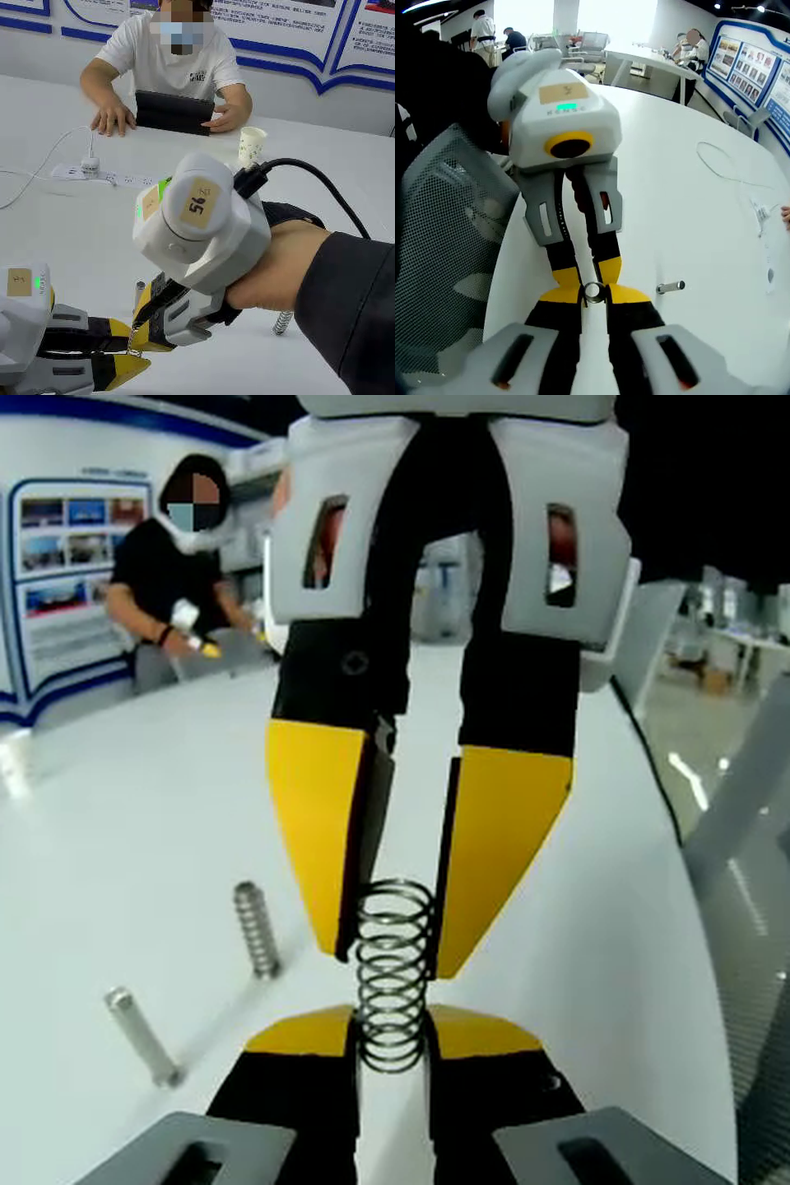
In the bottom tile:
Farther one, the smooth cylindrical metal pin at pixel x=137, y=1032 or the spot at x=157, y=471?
the spot at x=157, y=471
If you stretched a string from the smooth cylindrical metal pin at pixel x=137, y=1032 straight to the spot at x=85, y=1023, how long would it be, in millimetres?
about 86 millimetres
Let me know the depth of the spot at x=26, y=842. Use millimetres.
about 371 millimetres
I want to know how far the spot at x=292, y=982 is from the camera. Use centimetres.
about 22.8 centimetres
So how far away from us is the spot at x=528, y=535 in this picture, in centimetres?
about 8.0 centimetres
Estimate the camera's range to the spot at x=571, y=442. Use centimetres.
about 7.7 centimetres
